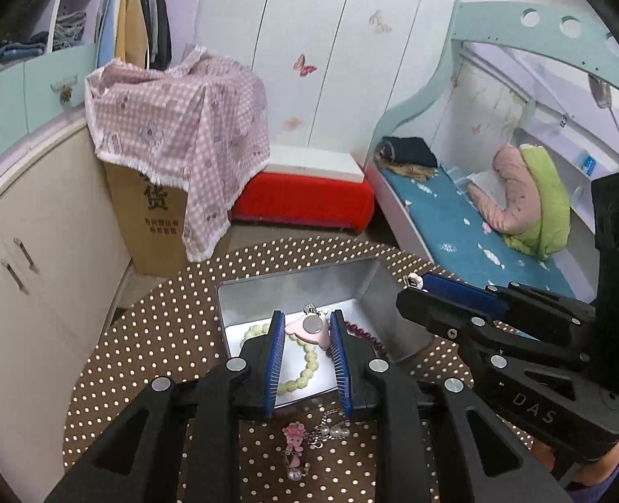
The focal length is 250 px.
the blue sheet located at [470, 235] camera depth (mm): 1000
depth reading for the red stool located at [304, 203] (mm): 1311
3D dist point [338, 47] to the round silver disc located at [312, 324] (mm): 1457
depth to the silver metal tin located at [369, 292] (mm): 240
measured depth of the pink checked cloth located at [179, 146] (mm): 596
